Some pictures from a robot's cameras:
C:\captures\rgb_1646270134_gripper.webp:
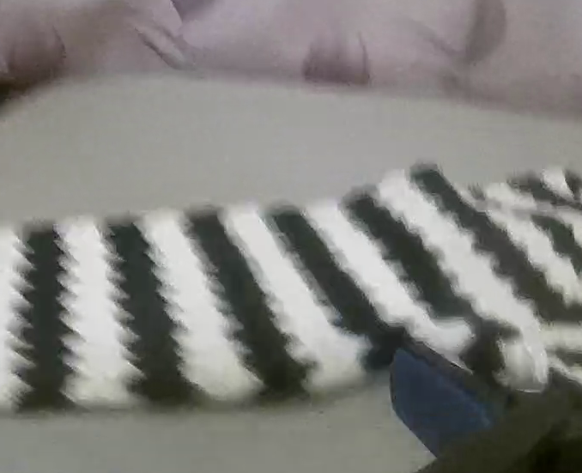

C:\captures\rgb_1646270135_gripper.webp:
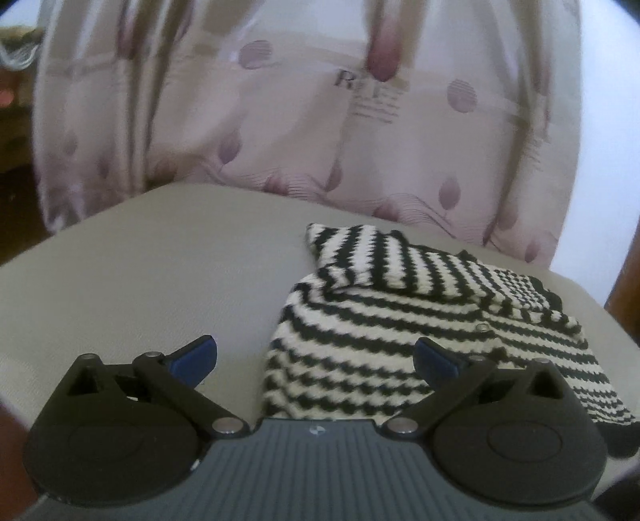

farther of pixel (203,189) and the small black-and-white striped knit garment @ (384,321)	pixel (203,189)
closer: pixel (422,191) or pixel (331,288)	pixel (331,288)
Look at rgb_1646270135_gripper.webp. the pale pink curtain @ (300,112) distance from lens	23.3 inches
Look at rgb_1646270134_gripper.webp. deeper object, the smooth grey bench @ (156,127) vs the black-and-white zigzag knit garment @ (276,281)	the smooth grey bench
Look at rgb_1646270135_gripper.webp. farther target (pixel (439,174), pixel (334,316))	pixel (439,174)
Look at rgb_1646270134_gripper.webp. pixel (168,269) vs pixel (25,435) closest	pixel (25,435)
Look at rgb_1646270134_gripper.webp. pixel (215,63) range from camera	22.8 inches
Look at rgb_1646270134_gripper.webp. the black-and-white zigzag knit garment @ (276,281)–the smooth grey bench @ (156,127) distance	8.9 inches
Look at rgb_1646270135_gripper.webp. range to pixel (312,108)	23.0 inches
